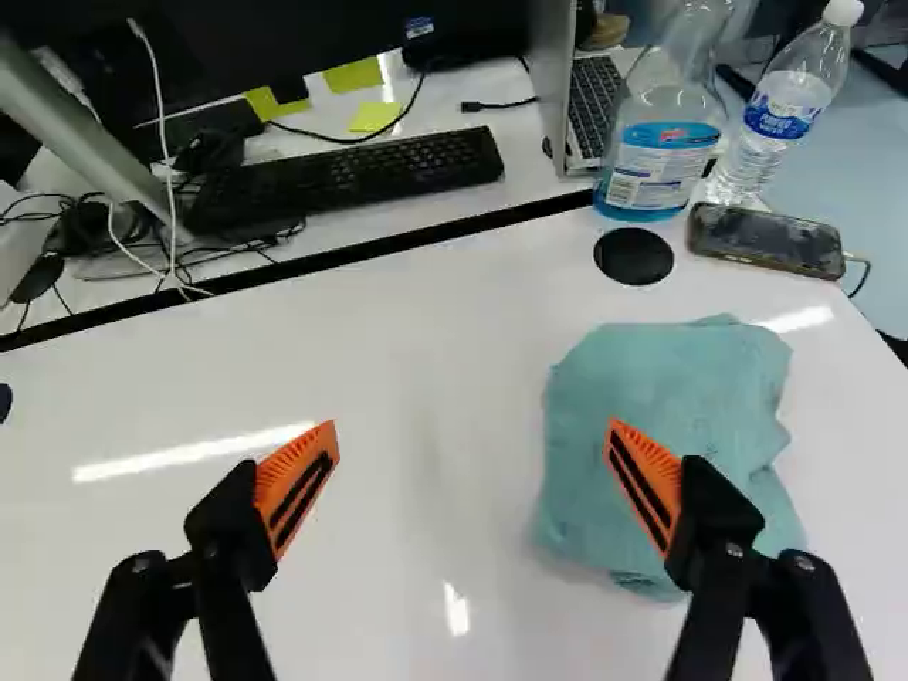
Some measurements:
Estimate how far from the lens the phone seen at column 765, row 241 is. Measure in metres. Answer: It's about 0.382m away.
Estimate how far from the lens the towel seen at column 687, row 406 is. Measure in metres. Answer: It's about 0.276m away.
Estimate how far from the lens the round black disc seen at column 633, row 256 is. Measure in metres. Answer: It's about 0.403m away.
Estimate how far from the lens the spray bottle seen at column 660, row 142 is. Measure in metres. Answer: It's about 0.337m away.
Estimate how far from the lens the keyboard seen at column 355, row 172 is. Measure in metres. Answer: It's about 0.477m away.
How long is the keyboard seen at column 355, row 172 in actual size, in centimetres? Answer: It comes to about 43.4cm.
